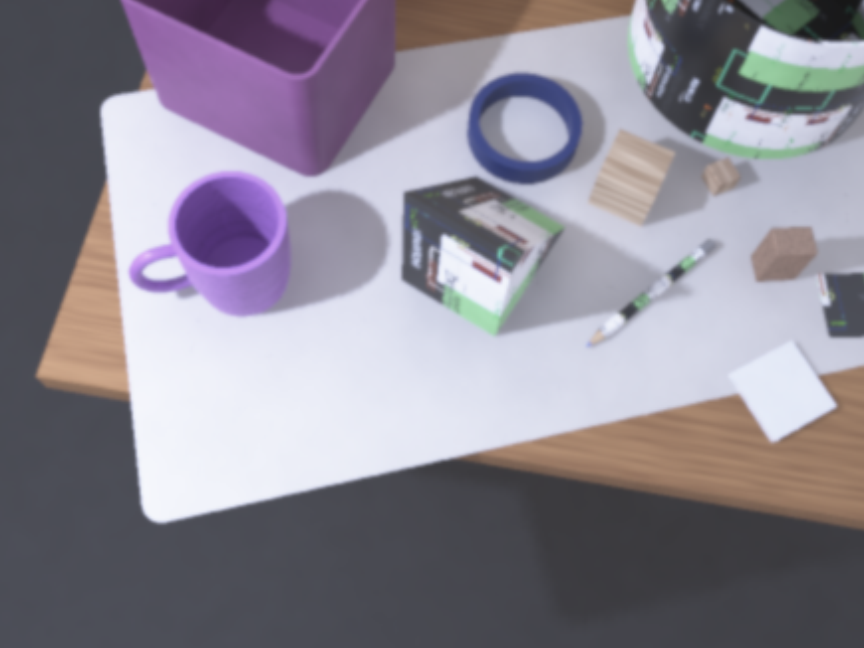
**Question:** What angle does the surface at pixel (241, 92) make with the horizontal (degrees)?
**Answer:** 90

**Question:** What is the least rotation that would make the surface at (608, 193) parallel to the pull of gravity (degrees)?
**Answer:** 0

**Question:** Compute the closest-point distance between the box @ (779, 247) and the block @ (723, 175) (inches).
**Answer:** 2

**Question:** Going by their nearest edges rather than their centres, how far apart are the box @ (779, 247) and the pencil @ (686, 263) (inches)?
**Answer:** 1

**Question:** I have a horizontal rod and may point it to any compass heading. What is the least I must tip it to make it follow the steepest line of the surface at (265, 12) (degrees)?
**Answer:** 0

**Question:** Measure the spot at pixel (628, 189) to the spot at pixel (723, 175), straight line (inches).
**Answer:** 4

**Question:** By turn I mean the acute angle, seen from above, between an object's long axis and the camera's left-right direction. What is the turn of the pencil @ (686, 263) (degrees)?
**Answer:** 39

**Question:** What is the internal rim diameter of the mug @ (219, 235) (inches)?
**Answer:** 3

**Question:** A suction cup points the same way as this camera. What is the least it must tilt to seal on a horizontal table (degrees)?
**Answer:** 21

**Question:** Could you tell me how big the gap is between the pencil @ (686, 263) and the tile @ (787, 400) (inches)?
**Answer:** 3

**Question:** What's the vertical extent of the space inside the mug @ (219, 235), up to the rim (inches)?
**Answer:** 3

